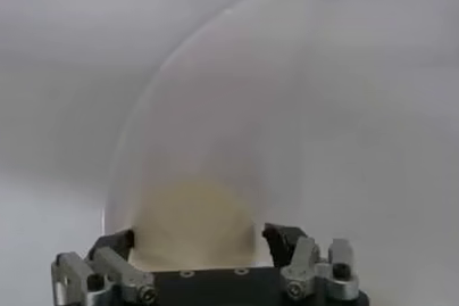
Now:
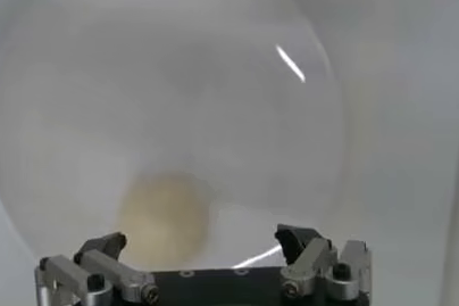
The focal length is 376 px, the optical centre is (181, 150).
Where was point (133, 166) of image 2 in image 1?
hidden
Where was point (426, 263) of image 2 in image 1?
out of view
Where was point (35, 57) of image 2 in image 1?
[157, 146]
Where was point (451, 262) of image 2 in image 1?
out of view
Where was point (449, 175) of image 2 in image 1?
out of view
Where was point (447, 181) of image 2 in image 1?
out of view
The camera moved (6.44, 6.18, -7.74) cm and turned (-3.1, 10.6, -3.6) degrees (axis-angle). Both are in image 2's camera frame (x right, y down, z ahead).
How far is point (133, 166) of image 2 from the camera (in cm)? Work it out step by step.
In image 1: hidden, so can't triangulate
Depth by eye ≈ 34.4 cm
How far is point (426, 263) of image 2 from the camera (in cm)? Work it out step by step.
In image 1: out of view, so can't triangulate
Depth by eye ≈ 40.2 cm
